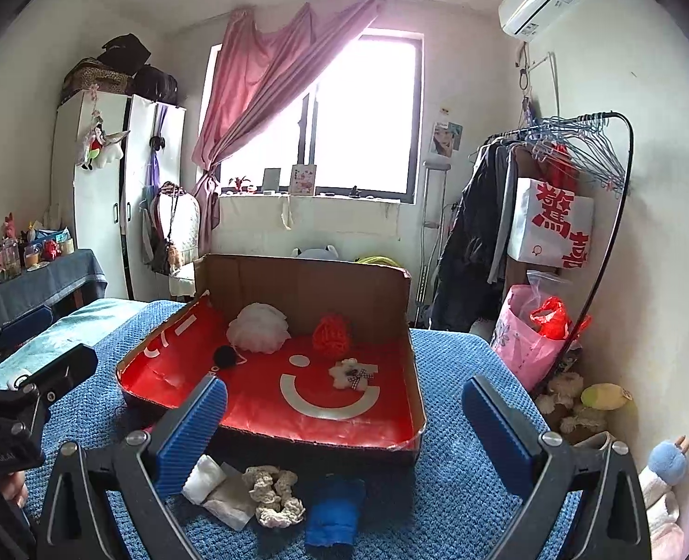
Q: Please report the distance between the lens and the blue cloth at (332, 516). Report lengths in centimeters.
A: 17.6 centimeters
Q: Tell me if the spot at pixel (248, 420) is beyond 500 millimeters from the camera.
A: no
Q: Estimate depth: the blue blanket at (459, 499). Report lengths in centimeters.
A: 20.0 centimeters
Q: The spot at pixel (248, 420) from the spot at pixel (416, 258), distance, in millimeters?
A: 1805 millimeters
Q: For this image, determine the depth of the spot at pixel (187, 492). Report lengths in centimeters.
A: 17.0 centimeters
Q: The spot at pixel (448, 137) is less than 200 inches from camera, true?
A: yes
